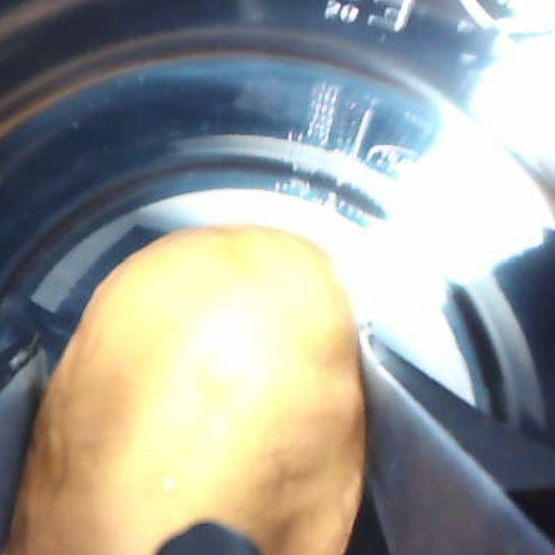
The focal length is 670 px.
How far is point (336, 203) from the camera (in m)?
0.180
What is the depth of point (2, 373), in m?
0.113
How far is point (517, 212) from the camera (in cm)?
14.6
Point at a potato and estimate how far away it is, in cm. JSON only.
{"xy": [202, 389], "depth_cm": 10.1}
